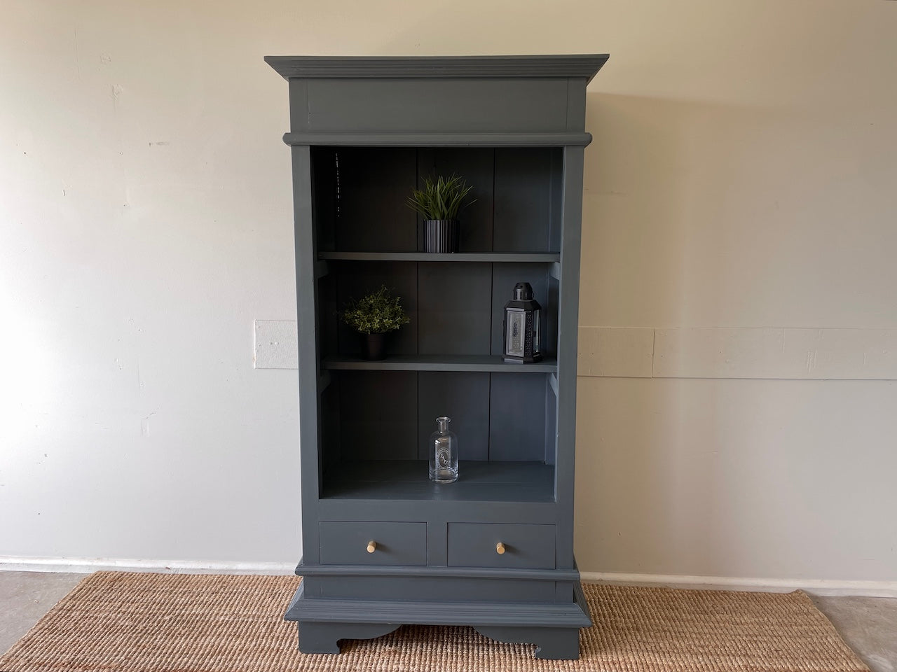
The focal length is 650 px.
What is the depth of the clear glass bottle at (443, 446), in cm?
218.2
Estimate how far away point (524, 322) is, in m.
2.072
